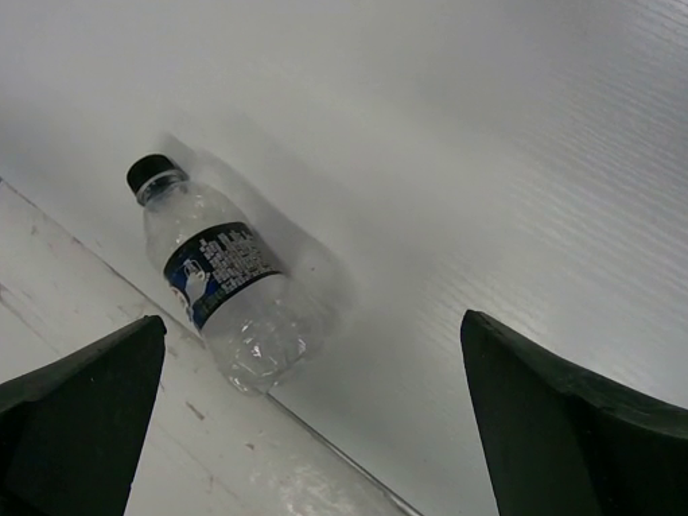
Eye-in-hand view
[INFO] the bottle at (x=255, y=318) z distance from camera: 27 centimeters
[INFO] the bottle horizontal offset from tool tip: left by 3 centimeters
